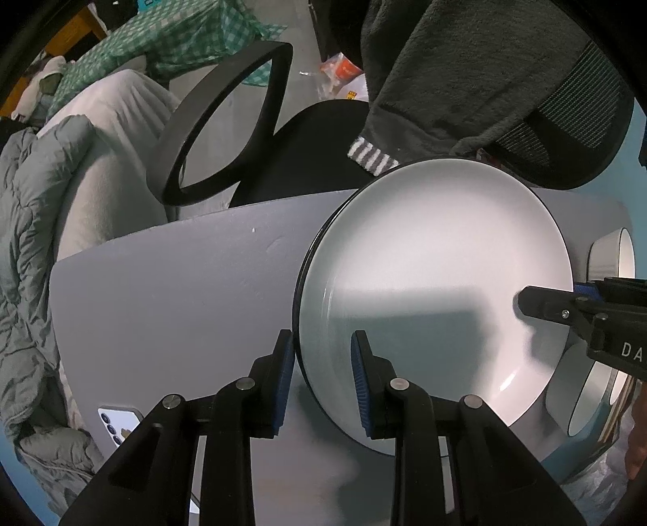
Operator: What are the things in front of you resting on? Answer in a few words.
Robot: A smooth grey tabletop
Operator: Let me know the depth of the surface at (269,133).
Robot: The depth is 0.361 m.
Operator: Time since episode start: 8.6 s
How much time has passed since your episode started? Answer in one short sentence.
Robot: 8.6 s have passed since the episode started.
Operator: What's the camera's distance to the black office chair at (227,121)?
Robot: I'd estimate 0.802 m.
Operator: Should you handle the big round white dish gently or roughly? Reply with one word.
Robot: Gently
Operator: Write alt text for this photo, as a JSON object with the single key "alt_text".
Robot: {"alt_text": "Black gripper jaws beside a large white dish with a dark rim on a grey table, with a black chair behind it"}
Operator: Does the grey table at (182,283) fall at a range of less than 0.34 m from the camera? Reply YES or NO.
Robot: YES
